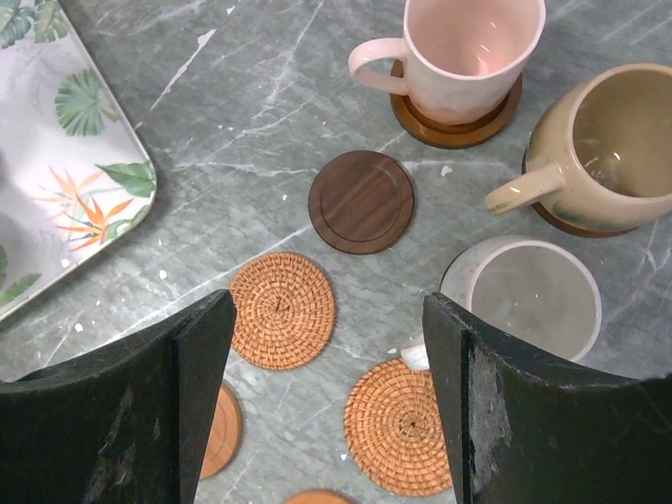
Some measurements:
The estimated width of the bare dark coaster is 3.6in.
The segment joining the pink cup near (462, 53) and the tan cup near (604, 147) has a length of 5.3in.
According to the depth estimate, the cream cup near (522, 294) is 12.8in from the camera.
